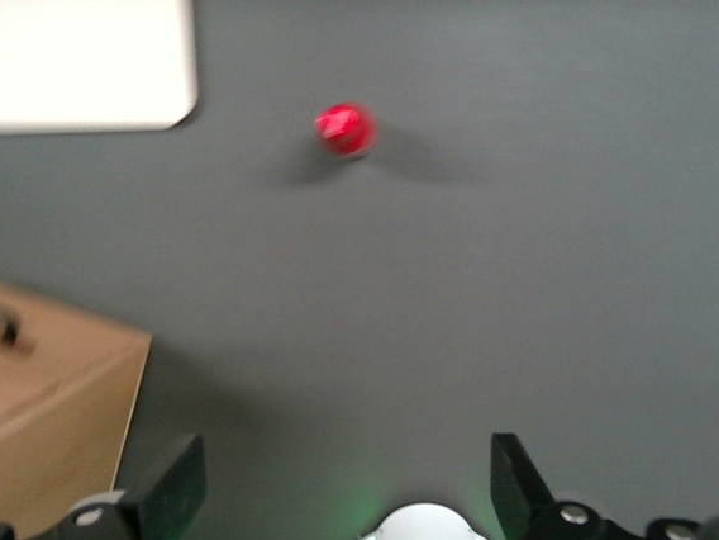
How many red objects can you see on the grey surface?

There is one red object on the grey surface.

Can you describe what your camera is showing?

A small, shiny red object sits on a grey surface, with part of a white item with a rounded corner at the top left, a brown box-like object at the left, and black gripper fingers at the bottom.

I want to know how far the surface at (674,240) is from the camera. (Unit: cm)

61.2

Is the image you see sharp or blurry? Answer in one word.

Blurry

